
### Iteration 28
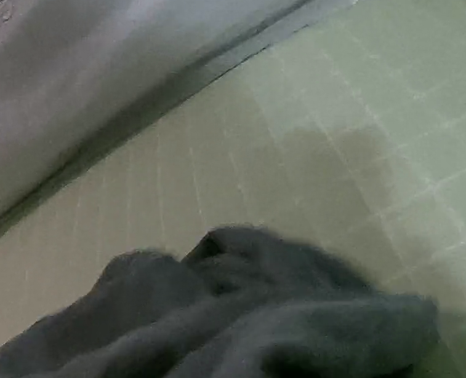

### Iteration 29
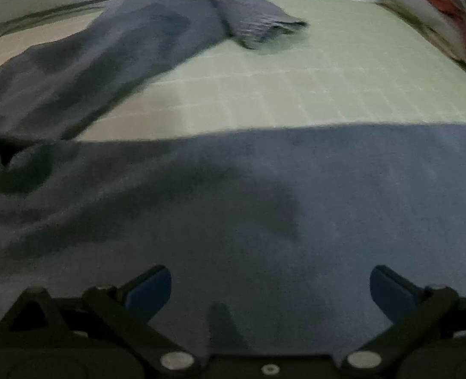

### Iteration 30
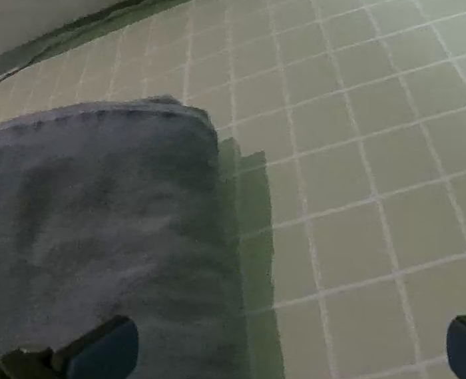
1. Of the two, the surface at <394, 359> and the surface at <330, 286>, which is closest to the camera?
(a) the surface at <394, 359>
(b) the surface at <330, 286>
(a) the surface at <394, 359>
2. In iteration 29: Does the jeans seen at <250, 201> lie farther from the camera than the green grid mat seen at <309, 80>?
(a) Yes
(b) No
(b) No
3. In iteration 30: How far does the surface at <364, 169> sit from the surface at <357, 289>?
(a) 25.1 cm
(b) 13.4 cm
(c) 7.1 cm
(c) 7.1 cm
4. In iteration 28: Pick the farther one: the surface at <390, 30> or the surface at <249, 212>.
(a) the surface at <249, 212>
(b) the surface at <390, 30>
(b) the surface at <390, 30>
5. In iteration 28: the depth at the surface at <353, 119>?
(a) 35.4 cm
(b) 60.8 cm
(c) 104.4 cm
(a) 35.4 cm
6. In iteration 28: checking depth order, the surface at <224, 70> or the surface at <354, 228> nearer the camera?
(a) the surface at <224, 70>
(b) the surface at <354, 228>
(b) the surface at <354, 228>
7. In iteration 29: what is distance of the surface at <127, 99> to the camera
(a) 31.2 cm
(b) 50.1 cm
(a) 31.2 cm
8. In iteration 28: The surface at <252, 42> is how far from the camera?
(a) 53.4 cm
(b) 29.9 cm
(a) 53.4 cm
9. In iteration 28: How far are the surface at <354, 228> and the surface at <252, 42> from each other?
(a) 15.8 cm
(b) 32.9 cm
(b) 32.9 cm
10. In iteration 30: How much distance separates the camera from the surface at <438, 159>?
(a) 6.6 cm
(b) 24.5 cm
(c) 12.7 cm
(b) 24.5 cm
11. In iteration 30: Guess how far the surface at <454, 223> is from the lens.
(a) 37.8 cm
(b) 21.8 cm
(b) 21.8 cm
